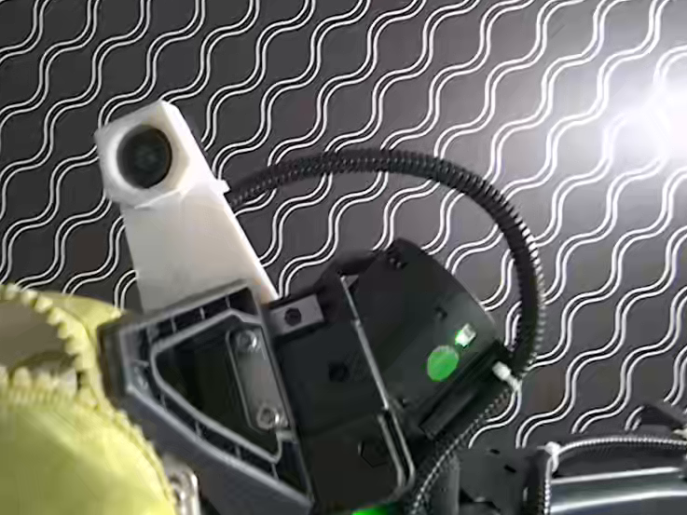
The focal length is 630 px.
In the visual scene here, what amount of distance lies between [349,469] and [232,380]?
1.51 inches

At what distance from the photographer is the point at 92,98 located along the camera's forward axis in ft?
1.840

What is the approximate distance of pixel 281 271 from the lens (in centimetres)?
62.1

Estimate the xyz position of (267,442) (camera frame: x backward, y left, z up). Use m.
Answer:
(-0.177, 0.022, -0.046)

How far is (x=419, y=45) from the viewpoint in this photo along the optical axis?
2.014ft

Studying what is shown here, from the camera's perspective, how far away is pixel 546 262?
0.665 metres

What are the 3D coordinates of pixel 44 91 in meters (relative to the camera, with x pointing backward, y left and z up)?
(-0.546, 0.288, 0.149)

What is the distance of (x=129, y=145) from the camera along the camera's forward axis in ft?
0.709

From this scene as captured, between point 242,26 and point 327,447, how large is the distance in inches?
18.84

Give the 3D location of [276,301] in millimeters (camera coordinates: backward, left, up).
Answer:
(-211, 24, -13)

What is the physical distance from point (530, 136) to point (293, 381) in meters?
0.507

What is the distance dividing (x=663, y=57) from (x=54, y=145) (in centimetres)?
58.3

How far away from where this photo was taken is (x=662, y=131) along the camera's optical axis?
0.672 meters

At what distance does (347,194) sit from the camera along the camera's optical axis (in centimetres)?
62.4

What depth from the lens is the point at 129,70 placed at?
0.564m

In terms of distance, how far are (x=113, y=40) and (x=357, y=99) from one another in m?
0.243

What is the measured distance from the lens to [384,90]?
2.009ft
